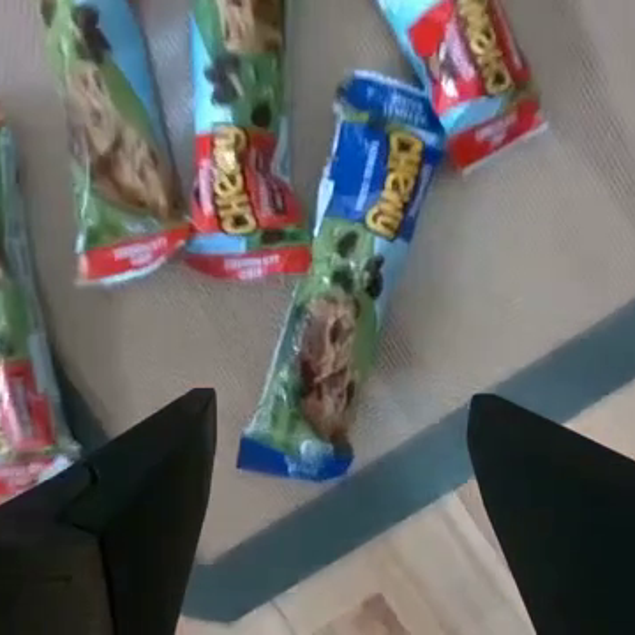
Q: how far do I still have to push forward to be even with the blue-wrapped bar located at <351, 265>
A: Around 9.2 centimetres to go.
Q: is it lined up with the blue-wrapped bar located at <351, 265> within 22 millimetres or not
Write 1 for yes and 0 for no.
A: 1
